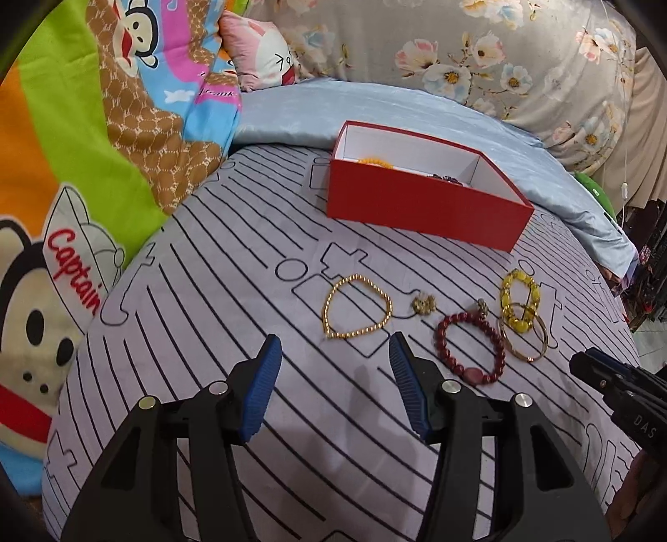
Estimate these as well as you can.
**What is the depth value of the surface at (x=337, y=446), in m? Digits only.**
0.119

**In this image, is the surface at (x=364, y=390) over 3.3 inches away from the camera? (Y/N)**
Y

